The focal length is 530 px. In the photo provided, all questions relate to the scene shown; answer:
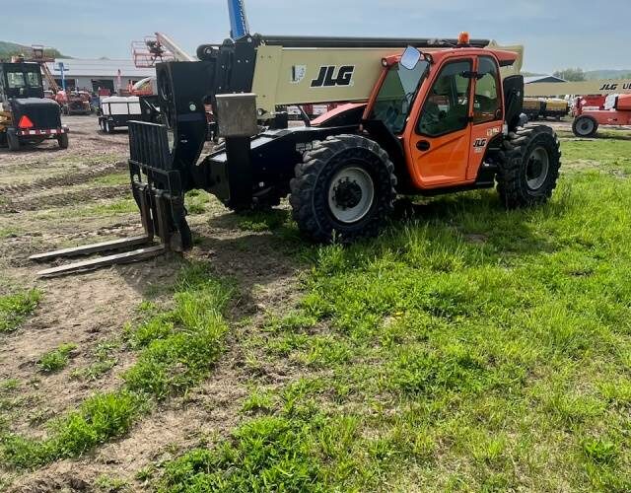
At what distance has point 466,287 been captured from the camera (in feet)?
15.0

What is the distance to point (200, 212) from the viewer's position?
770 centimetres

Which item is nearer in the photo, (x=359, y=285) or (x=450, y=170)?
(x=359, y=285)

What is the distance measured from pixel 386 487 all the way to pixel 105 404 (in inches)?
66.9

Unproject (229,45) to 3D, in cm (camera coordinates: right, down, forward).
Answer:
(-88, -204, 536)

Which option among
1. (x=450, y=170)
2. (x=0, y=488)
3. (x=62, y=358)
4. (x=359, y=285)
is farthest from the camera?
(x=450, y=170)

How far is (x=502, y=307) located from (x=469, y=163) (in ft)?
9.47

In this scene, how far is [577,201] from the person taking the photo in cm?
763

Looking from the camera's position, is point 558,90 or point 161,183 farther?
point 558,90

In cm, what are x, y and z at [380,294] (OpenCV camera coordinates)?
(55, 41, 451)

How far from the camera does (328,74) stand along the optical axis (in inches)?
240

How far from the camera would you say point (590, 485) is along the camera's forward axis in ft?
8.54

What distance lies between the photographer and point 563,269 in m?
5.19

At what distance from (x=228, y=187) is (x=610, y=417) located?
4.15 meters

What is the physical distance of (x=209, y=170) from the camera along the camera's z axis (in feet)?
19.8

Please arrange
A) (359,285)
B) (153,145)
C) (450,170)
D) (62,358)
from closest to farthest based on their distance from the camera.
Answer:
(62,358)
(359,285)
(153,145)
(450,170)

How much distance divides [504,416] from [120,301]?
3.27m

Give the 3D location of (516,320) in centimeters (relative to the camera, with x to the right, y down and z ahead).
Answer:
(158, 59, 414)

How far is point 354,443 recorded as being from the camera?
2879 millimetres

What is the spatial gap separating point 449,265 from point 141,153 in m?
3.57

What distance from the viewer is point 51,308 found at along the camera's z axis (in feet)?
15.0

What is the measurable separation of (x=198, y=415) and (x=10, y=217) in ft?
20.7

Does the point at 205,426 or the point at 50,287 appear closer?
the point at 205,426
